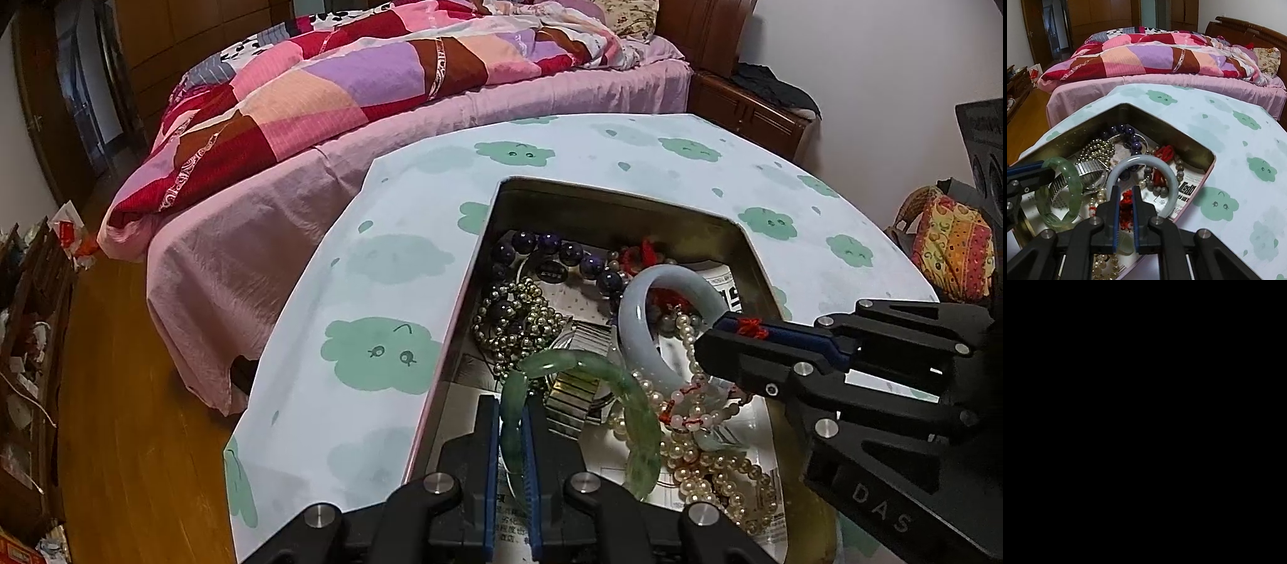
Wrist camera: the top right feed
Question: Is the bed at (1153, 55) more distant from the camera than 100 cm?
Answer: No

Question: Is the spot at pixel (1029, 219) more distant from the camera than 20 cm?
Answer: No

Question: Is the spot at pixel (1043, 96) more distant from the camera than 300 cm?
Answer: No

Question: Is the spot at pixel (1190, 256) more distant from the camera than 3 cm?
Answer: Yes

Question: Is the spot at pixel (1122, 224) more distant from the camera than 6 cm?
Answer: Yes

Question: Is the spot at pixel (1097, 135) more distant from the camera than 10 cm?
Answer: Yes

